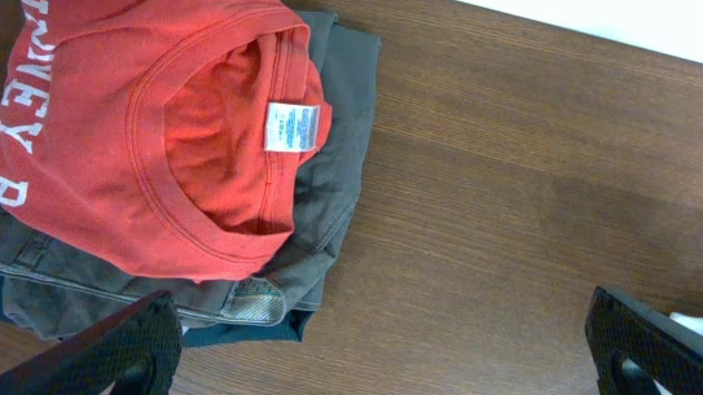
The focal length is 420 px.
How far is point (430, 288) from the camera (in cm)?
37.8
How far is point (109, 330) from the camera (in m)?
0.07
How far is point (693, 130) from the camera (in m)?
0.41
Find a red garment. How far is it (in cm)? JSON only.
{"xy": [124, 162], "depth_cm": 27.6}
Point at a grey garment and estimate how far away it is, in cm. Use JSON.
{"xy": [67, 289], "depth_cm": 29.5}
